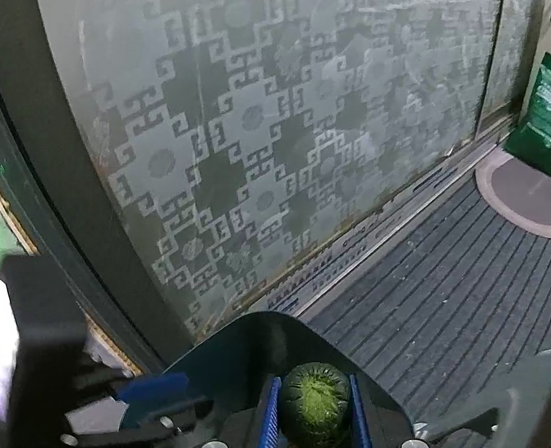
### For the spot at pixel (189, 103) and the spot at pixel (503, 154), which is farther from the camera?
The spot at pixel (503, 154).

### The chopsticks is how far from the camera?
No chopsticks in view.

